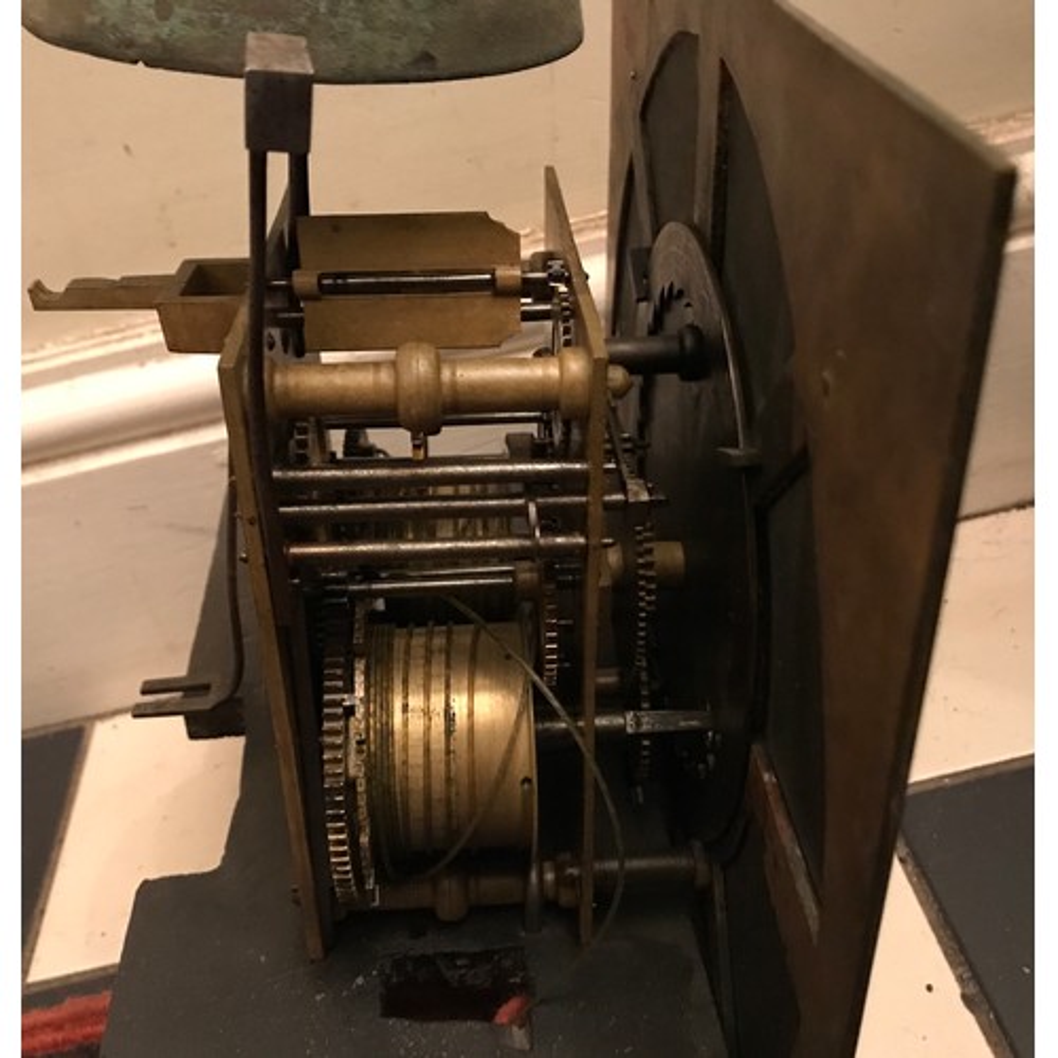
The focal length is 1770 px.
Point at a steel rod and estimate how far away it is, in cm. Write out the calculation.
Location: (436, 511)
Edge pixels: (280, 515), (623, 502)
Apparent size = √((623 − 280)² + (515 − 502)²) = 343 px
Actual size ≈ 7.4 cm
Distance from the camera = focal length × actual size ÷ apparent size = 1770 × 7.4 ÷ 343 = 38.2 cm
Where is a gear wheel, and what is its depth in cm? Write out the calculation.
Location: (345, 750)
Edge pixels: (337, 589), (350, 902)
Apparent size = √((350 − 337)² + (902 − 589)²) = 313 px
Actual size ≈ 7.3 cm
Distance from the camera = focal length × actual size ÷ apparent size = 1770 × 7.3 ÷ 313 = 41.3 cm
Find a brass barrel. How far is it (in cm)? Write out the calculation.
Location: (449, 739)
Edge pixels: (441, 625), (453, 843)
Apparent size = √((453 − 441)² + (843 − 625)²) = 218 px
Actual size ≈ 5.2 cm
Distance from the camera = focal length × actual size ÷ apparent size = 1770 × 5.2 ÷ 218 = 42.2 cm
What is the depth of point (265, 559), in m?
0.378
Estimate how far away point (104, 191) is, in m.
0.614
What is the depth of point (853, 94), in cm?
32.1
